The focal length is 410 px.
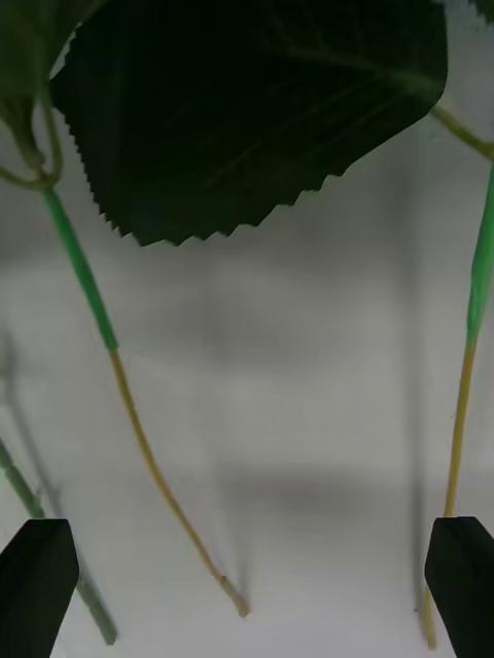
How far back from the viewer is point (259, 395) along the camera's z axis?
14.9 centimetres

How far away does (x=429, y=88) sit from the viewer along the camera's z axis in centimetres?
9.5

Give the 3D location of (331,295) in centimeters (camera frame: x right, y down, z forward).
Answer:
(2.9, -1.1, 12.9)

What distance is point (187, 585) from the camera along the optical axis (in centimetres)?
19.9

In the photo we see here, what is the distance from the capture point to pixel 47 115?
0.426 feet

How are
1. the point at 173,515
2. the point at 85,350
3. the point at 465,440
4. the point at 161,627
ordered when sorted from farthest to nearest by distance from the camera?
the point at 161,627
the point at 173,515
the point at 85,350
the point at 465,440

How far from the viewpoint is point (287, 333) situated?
0.450 feet

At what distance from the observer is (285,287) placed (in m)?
0.131

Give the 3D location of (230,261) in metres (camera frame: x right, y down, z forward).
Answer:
(-0.004, -0.023, 0.133)

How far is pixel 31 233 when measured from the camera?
148 mm

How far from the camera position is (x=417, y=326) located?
0.126 m

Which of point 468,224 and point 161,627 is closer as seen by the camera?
point 468,224

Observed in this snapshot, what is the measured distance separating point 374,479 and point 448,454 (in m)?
0.028

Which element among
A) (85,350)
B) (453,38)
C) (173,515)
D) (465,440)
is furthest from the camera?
(173,515)

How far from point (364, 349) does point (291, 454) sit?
0.170ft

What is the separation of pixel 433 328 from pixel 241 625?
0.582 ft

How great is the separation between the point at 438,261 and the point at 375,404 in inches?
2.04

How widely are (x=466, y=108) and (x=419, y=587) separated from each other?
0.174 meters

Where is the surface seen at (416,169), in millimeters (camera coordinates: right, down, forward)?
(48, -44, 110)

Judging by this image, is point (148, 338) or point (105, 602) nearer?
point (148, 338)

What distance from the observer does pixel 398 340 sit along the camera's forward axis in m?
0.129

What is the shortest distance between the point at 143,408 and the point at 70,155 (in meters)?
0.097
